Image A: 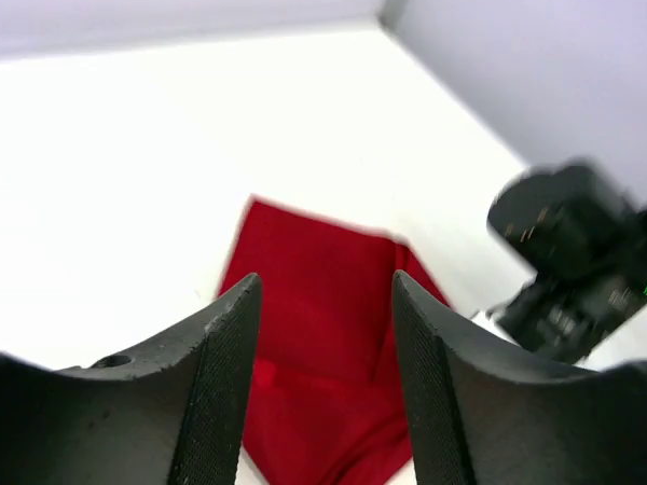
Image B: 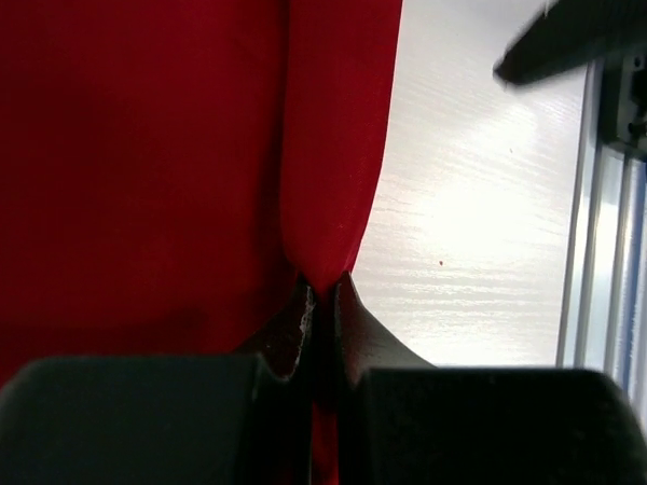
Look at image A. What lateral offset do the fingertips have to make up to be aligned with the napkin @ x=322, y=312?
It comes to 0.3 cm to the left.
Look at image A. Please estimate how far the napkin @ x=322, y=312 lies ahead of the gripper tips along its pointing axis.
Estimated 11.6 cm.
